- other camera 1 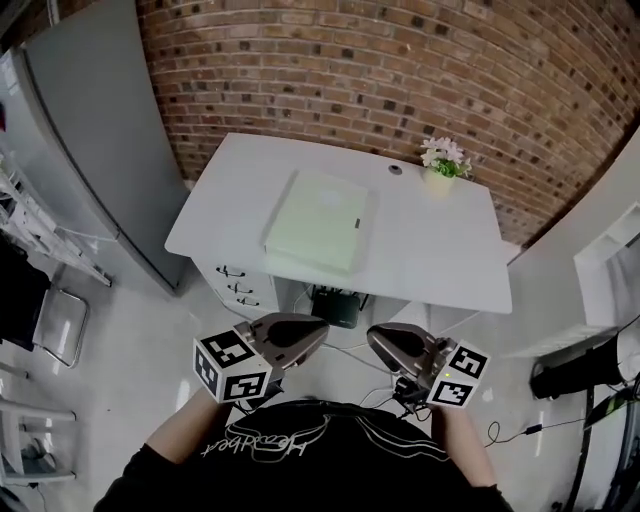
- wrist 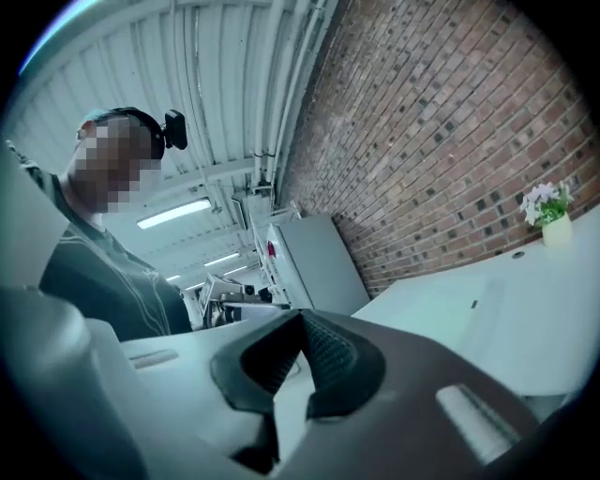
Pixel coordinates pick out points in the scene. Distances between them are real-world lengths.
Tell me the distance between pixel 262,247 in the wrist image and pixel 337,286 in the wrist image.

Roughly 0.91 m in a straight line.

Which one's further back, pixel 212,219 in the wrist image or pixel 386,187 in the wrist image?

That would be pixel 212,219 in the wrist image.

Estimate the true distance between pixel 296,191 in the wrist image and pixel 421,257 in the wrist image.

My estimate is 1.58 m.

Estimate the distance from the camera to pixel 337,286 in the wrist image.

The depth is 1.05 m.

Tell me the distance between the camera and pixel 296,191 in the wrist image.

1.85 m.

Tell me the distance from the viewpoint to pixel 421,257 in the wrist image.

I'd say 0.67 m.

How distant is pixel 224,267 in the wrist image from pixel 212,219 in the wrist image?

Around 1.71 m.

